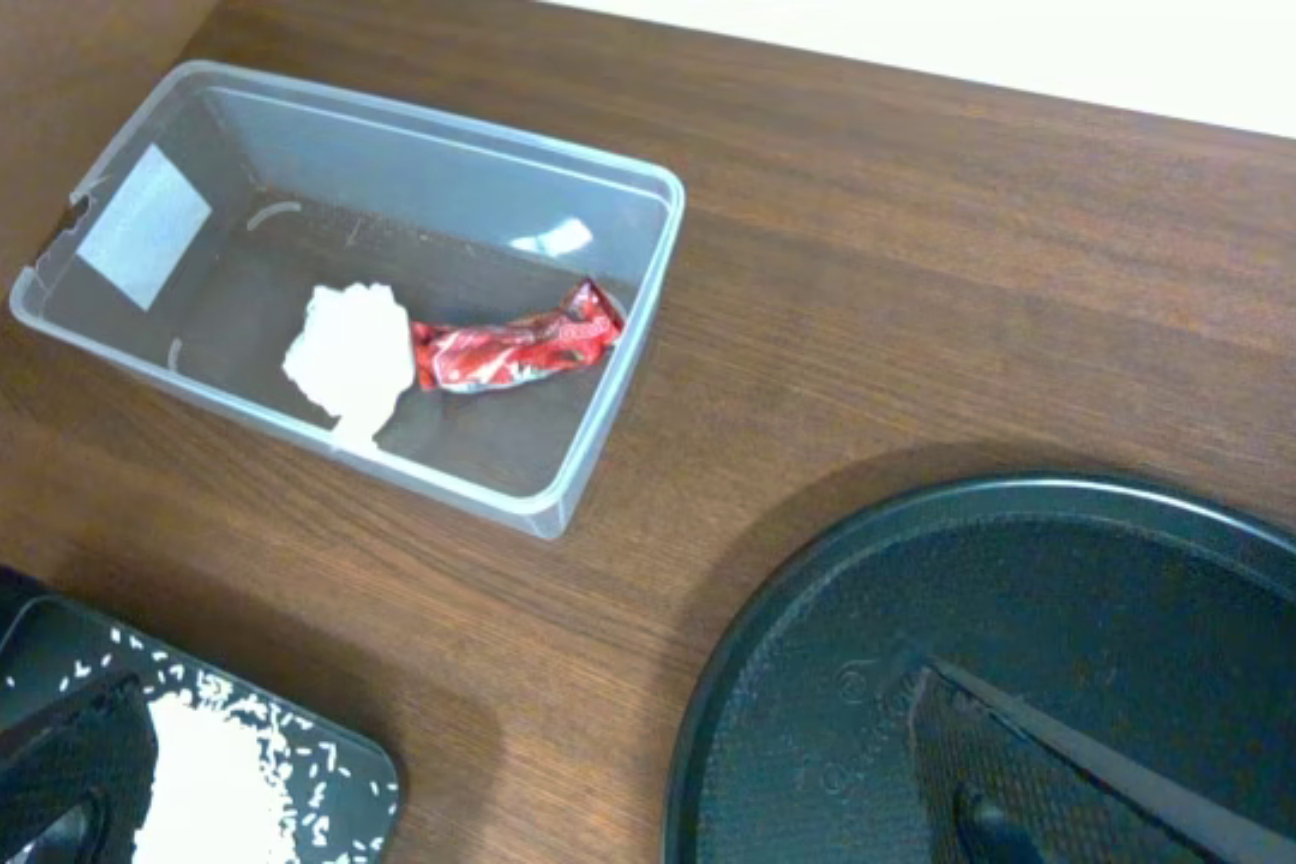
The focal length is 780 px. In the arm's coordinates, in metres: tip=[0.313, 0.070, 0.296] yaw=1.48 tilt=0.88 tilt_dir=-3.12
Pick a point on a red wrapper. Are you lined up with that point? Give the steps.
Red wrapper: pixel (490, 356)
Going straight down, the gripper lands at: (620, 759)
Offset right in the image ≈ -0.064 m
Offset up in the image ≈ 0.205 m
Image right, in the arm's axes = (cos(yaw), sin(yaw)) = (cos(1.48), sin(1.48)) = (0.091, 0.996)
Image up, in the arm's axes = (-sin(yaw), cos(yaw)) = (-0.996, 0.091)
Move = offset right × image right + offset up × image up = -0.064 × (0.091, 0.996) + 0.205 × (-0.996, 0.091) = (-0.210, -0.045) m
Goal = tip + move = (0.313, 0.070) + (-0.210, -0.045) = (0.103, 0.025) m
Length of the move = √((-0.210)² + (-0.045)²) = 0.215 m
Lined up (within 0.02 m)? 0.215 ≥ 0.02, so no
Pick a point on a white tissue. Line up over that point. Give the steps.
White tissue: pixel (351, 368)
Going straight down, the gripper lands at: (620, 759)
Offset right in the image ≈ -0.144 m
Offset up in the image ≈ 0.204 m
Image right, in the arm's axes = (cos(yaw), sin(yaw)) = (cos(1.48), sin(1.48)) = (0.091, 0.996)
Image up, in the arm's axes = (-sin(yaw), cos(yaw)) = (-0.996, 0.091)
Move = offset right × image right + offset up × image up = -0.144 × (0.091, 0.996) + 0.204 × (-0.996, 0.091) = (-0.216, -0.125) m
Goal = tip + move = (0.313, 0.070) + (-0.216, -0.125) = (0.097, -0.055) m
Length of the move = √((-0.216)² + (-0.125)²) = 0.250 m
Lined up before moving (within 0.02 m)? 0.250 ≥ 0.02, so no
